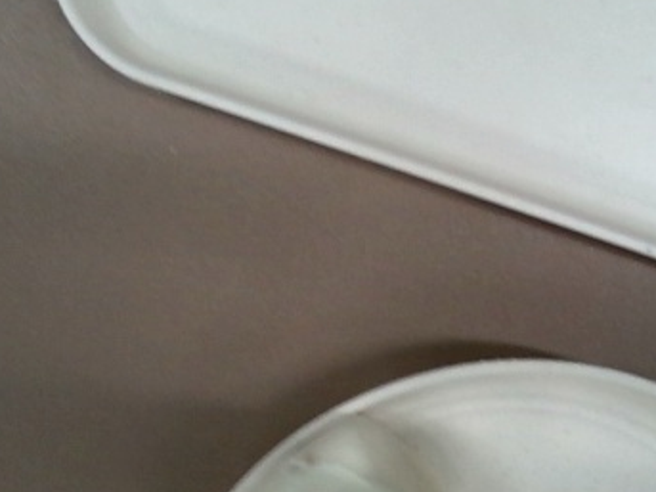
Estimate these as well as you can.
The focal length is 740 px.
I want to know how far the tray at <572, 37> is from the camera.
(A) 39.5 cm
(B) 10.2 cm
(C) 20.0 cm
(D) 77.7 cm
C
How far apart are the tray at <572, 37> and the spot at <421, 435> in real space, point to point?
(A) 7.5 cm
(B) 3.0 cm
(C) 11.9 cm
(D) 4.7 cm
C
Is distance camera to the spot at <389, 106> smaller than 10 cm?
(A) Yes
(B) No
B
I'm checking: the spot at <50, 324> further than 10 cm from the camera?
(A) Yes
(B) No
A
What's the range from the camera to the spot at <232, 387>?
(A) 10.2 cm
(B) 21.9 cm
B
